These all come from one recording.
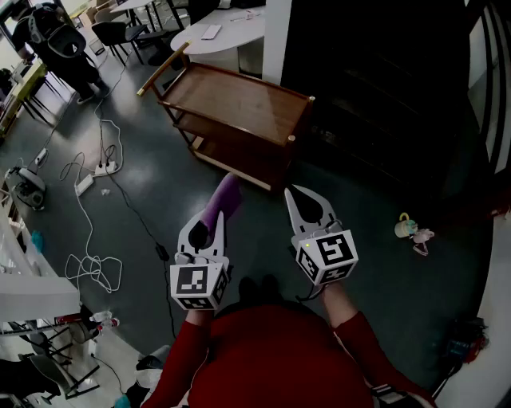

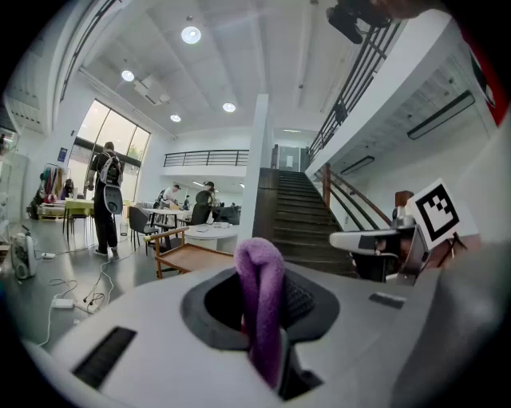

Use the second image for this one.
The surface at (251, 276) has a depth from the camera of 8 centimetres.
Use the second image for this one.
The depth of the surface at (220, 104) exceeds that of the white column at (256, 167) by 302 centimetres.
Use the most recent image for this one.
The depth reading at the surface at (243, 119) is 449 centimetres.
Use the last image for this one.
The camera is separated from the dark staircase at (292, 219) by 192 centimetres.
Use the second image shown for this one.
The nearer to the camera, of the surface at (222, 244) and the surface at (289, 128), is the surface at (222, 244).
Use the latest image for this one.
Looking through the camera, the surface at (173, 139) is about 501 centimetres away.
